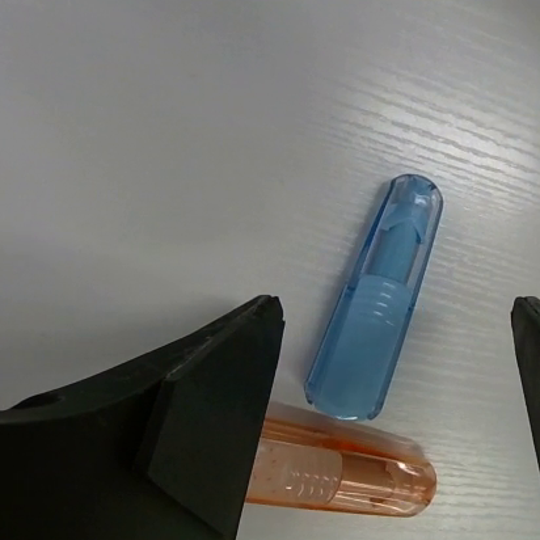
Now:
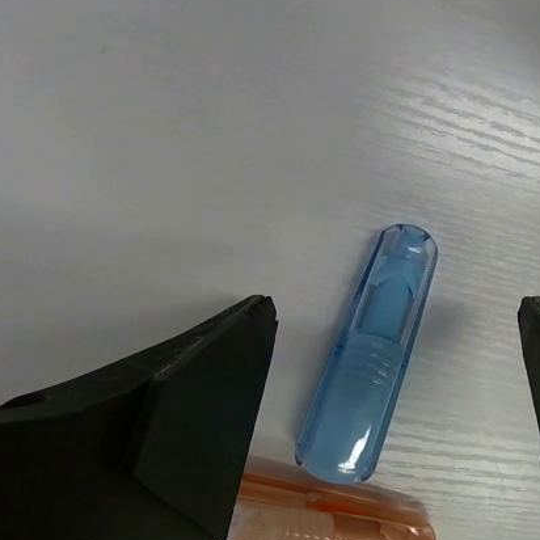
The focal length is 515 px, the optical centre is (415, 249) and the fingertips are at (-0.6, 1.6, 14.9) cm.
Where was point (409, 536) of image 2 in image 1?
[412, 475]
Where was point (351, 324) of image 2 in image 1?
[362, 266]
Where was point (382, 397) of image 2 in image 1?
[389, 339]
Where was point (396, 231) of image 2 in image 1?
[405, 180]
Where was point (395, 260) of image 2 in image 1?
[404, 207]
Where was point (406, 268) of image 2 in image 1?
[415, 213]
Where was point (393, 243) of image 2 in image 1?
[402, 191]
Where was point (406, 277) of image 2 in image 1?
[415, 222]
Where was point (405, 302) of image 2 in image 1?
[413, 246]
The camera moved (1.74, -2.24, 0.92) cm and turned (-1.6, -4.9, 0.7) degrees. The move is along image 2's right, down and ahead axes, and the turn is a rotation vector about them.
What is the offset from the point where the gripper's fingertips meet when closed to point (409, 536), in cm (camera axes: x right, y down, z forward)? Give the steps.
In image 1: (412, 475)
Lens distortion: small
Without the rotation = (412, 475) rotated by (1.6, 4.9, -0.7) degrees = (459, 459)
Disparity in y = 459 - 536 = -77 px
Pixels from centre = 459 - 249 = 210 px
Depth = (focal length · move down - pixels from centre · move ahead) / disparity = (515 · (-2.24) - 210 · 0.92) / (-77) = (-1153.6 - 193.2) / (-77) = -1346.8 / (-77) = 17.5 cm
Right of the camera = (x - centre x) · depth / focal length = (409 - 415) · 17.5 / 515 = -0.2 cm
Down from the camera = (y - centre y) · depth / focal length = (536 - 249) · 17.5 / 515 = 9.8 cm
Offset = (right, down, depth) - fingertips = (-0.2, 9.8, 17.5) - (-0.6, 1.6, 14.9) = (0.4, 8.2, 2.6) cm
Between the fingers? no
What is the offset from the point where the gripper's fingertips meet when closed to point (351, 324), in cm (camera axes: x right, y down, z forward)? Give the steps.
In image 1: (362, 266)
Lens distortion: small
Without the rotation = (362, 266) rotated by (1.6, 4.9, -0.7) degrees = (406, 252)
Disparity in y = 252 - 324 = -72 px
Pixels from centre = 252 - 249 = 3 px
Depth = (focal length · move down - pixels from centre · move ahead) / disparity = (515 · (-2.24) - 3 · 0.92) / (-72) = (-1153.6 - 2.76) / (-72) = -1156.36 / (-72) = 16.1 cm
Right of the camera = (x - centre x) · depth / focal length = (351 - 415) · 16.1 / 515 = -2.0 cm
Down from the camera = (y - centre y) · depth / focal length = (324 - 249) · 16.1 / 515 = 2.3 cm
Offset = (right, down, depth) - fingertips = (-2.0, 2.3, 16.1) - (-0.6, 1.6, 14.9) = (-1.4, 0.7, 1.2) cm
Between the fingers? maybe
